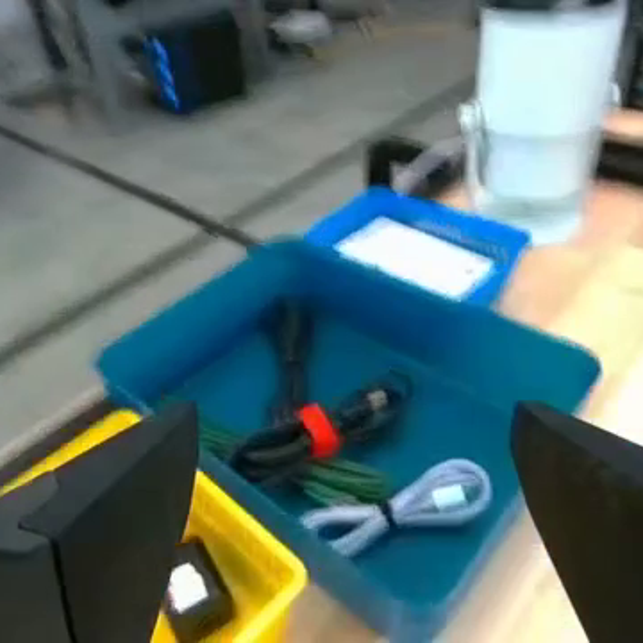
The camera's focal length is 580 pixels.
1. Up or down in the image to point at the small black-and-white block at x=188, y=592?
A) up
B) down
B)
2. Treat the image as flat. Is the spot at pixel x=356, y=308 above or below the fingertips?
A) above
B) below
A)
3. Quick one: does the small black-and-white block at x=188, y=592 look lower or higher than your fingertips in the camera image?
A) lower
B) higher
A)
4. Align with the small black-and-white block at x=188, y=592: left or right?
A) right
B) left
B)
